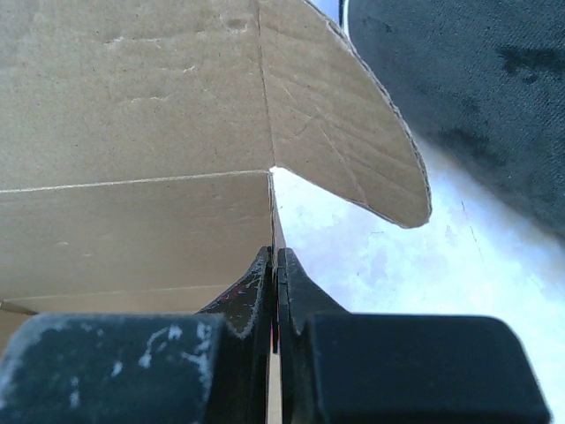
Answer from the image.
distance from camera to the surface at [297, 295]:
9.6 centimetres.
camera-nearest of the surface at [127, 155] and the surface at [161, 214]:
The surface at [127, 155].
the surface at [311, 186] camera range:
38.8 centimetres.
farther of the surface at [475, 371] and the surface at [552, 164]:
The surface at [552, 164].
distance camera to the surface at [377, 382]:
3.0 centimetres.
